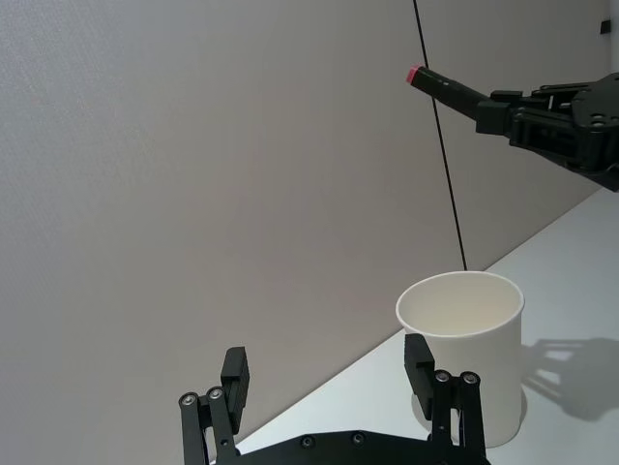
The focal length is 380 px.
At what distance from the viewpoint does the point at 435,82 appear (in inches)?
9.91

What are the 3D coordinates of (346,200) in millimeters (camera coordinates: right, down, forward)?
(37, -27, 392)

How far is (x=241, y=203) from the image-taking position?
1.101ft

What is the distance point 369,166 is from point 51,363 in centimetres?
32.5

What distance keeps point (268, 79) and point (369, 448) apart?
0.301 m

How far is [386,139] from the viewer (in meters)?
0.409

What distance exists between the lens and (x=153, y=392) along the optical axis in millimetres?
315

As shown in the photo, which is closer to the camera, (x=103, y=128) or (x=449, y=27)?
(x=103, y=128)

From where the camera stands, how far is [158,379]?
1.037 feet

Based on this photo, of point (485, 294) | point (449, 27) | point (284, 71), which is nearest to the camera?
point (485, 294)

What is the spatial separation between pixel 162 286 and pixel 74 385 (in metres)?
0.095

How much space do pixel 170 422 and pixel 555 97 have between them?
14.84 inches

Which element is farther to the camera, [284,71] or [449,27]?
[449,27]

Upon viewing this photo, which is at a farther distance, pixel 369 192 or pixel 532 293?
pixel 532 293

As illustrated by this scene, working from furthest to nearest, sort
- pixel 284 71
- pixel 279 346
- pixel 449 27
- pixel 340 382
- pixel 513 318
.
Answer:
pixel 449 27
pixel 340 382
pixel 279 346
pixel 284 71
pixel 513 318

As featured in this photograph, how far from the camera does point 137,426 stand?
1.022 feet

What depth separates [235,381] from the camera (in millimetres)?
154

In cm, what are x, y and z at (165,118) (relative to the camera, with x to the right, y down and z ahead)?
(-11.3, -8.4, 29.6)

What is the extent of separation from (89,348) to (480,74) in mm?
504

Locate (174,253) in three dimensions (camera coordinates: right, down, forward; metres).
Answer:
(-0.112, 0.022, 0.312)

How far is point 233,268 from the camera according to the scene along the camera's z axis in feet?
1.113

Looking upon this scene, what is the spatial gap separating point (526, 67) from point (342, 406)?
0.488 metres

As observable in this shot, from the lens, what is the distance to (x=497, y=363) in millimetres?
252
